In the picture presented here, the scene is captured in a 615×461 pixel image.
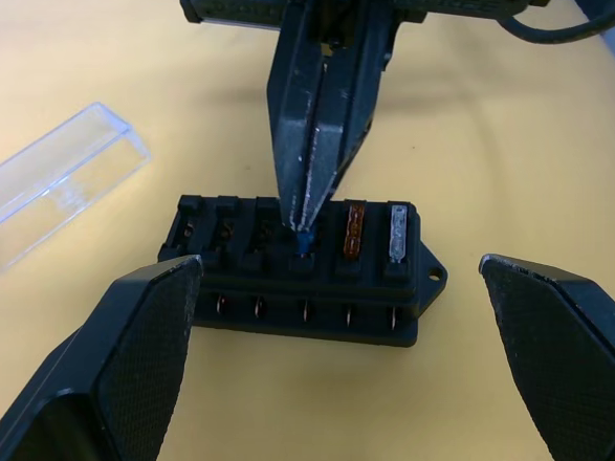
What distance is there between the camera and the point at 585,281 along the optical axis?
0.07 metres

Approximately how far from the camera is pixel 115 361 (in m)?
0.06

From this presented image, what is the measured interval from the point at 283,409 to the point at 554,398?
8.3 centimetres

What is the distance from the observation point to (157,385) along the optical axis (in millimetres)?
74

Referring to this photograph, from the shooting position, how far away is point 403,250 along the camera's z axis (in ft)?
0.40

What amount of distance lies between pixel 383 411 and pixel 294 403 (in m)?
0.03

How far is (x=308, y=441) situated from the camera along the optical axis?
0.12 m

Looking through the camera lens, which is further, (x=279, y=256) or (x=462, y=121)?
(x=462, y=121)

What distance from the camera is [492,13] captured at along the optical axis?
4.96 inches

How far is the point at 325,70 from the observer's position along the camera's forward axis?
116 millimetres

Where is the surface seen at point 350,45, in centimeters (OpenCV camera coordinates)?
(1.2, -5.4, 11.9)

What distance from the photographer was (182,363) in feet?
0.29

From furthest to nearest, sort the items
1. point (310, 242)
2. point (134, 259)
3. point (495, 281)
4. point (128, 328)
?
point (134, 259) → point (310, 242) → point (495, 281) → point (128, 328)

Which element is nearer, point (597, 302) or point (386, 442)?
point (597, 302)

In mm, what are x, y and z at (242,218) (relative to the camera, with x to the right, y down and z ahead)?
(-23, -4, 140)

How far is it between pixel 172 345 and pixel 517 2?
13.2cm

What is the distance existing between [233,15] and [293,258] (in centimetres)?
9.3
